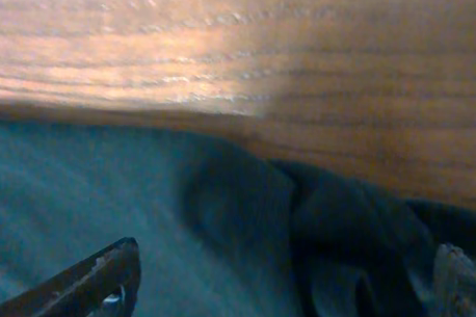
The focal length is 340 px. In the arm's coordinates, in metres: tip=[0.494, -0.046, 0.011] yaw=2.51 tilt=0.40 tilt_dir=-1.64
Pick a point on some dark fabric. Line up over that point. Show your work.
Dark fabric: at (285, 249)
Where the gripper would land: (289, 260)
Error right in the picture: about -0.001 m
Error up in the picture: about 0.003 m
Picture right, in the arm's axes = (cos(yaw), sin(yaw)) = (cos(2.51), sin(2.51)) = (-0.807, 0.590)
Picture up, in the arm's axes = (-sin(yaw), cos(yaw)) = (-0.590, -0.807)
Move = error right * picture right + error up * picture up = -0.001 * (-0.807, 0.590) + 0.003 * (-0.590, -0.807) = (-0.001, -0.003) m
New position = tip + move = (0.494, -0.046) + (-0.001, -0.003) = (0.493, -0.049) m
Distance to move = sqrt((-0.001)^2 + (-0.003)^2) = 0.003 m
Already lined up (within 0.02 m)? 0.003 < 0.02, so yes
